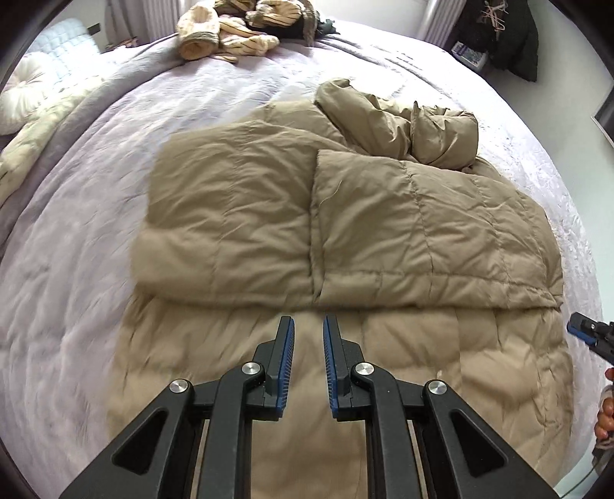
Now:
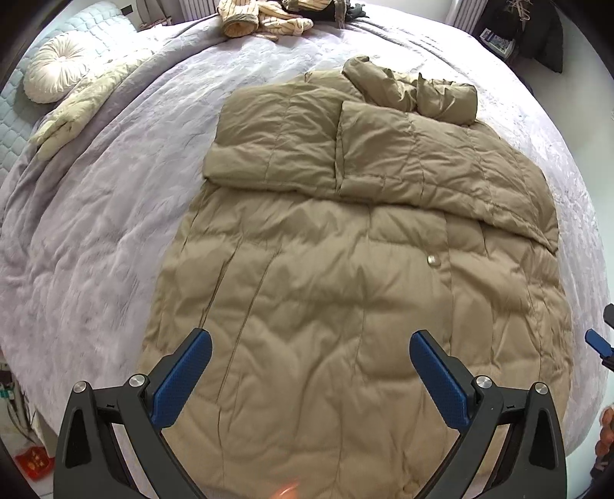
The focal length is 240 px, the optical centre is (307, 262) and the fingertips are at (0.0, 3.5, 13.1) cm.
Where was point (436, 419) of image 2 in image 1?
out of view
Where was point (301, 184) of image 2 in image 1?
[264, 295]
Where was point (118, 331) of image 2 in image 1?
[84, 448]
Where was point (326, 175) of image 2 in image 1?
[298, 274]
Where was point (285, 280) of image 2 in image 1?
[259, 438]
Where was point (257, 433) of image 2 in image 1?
out of view
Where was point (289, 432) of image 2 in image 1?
out of view
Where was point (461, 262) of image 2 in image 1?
[474, 370]
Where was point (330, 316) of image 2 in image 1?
[320, 470]
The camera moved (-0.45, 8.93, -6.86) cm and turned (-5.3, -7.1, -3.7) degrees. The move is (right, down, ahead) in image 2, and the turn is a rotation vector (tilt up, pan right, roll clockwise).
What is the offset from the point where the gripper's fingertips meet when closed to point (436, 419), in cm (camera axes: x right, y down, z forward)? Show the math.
Match in image 1: out of view, so can't triangulate
Depth ≈ 15.6 cm
Right of the camera ≈ 11.6 cm
Down from the camera ≈ 14.0 cm
From the fingertips = (right, down, depth) - fingertips = (11.6, 14.0, 15.6) - (0.0, 3.5, 13.1) = (11.6, 10.5, 2.5) cm
If I closed now, would that point be between the fingertips? no
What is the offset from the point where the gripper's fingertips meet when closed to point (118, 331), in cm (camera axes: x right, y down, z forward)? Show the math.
Match in image 1: (84, 448)
Lens distortion: too large to triangulate
Depth ≈ 21.7 cm
Right of the camera ≈ -23.1 cm
Down from the camera ≈ 8.4 cm
From the fingertips = (right, down, depth) - fingertips = (-23.1, 8.4, 21.7) - (0.0, 3.5, 13.1) = (-23.1, 4.9, 8.6) cm
If I closed now, would that point be between the fingertips? no
